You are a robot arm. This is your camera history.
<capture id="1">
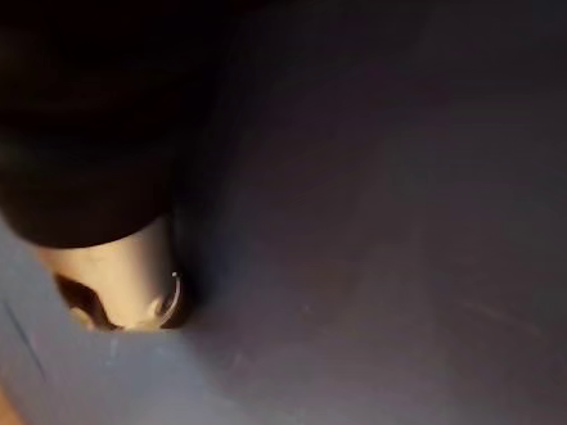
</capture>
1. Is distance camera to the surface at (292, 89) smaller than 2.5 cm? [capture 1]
no
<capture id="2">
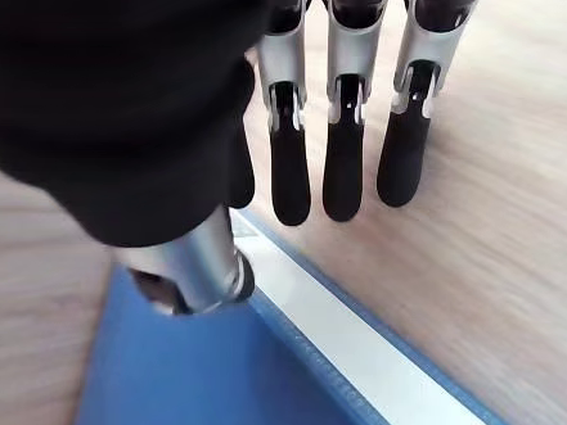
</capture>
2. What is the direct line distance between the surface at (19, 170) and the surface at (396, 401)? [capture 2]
around 11.7 cm
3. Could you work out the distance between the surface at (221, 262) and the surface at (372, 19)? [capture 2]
around 8.2 cm
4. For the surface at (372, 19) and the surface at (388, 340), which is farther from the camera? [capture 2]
the surface at (388, 340)
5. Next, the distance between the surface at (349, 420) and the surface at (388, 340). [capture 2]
around 3.2 cm
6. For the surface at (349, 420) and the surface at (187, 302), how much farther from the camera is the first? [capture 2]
around 2.7 cm
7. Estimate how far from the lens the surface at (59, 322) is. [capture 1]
around 14.0 cm
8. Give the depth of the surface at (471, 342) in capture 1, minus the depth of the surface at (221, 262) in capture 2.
-3.0 cm
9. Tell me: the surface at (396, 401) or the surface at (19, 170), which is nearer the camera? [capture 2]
the surface at (19, 170)
